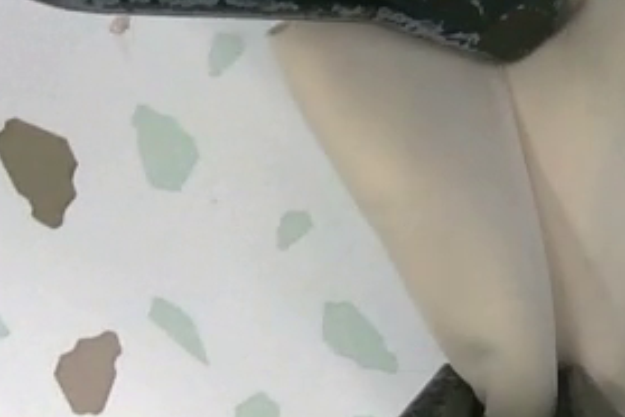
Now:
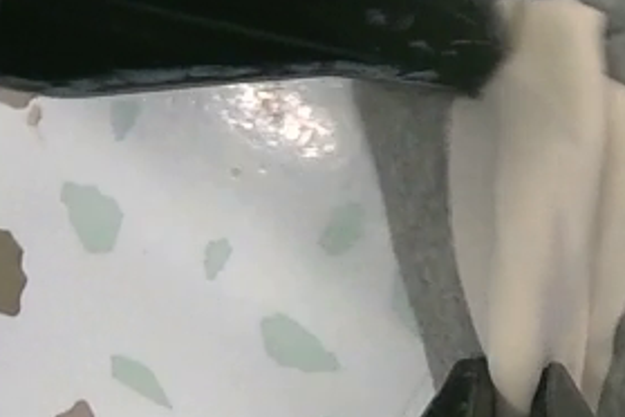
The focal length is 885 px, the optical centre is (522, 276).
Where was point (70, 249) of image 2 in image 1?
[131, 176]
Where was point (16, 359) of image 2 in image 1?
[47, 272]
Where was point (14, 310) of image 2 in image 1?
[54, 222]
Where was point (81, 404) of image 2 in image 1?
[110, 335]
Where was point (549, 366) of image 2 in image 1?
moved
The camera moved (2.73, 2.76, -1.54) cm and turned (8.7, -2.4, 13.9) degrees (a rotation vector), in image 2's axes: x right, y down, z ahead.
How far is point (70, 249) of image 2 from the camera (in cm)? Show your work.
Match in image 1: (131, 176)
Lens distortion: small
Without the rotation = (131, 176) rotated by (-8.7, 2.4, -13.9) degrees = (177, 401)
Shift in y = 401 - 249 = 152 px
Pixels from centre = 401 - 276 = 125 px
Depth = (focal length × move down - pixels from centre × move ahead) / shift = (885 × 2.76 - 125 × (-1.54)) / 152 = (2442.6 - (-192.5)) / 152 = 2635.1 / 152 = 17.3 cm
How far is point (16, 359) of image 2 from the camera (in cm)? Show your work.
Match in image 1: (47, 272)
Lens distortion: small
Without the rotation = (47, 272) rotated by (-8.7, 2.4, -13.9) degrees = (113, 515)
Shift in y = 515 - 359 = 156 px
Pixels from centre = 515 - 276 = 239 px
Depth = (focal length × move down - pixels from centre × move ahead) / shift = (885 × 2.76 - 239 × (-1.54)) / 156 = (2442.6 - (-368.06)) / 156 = 2810.66 / 156 = 18.0 cm
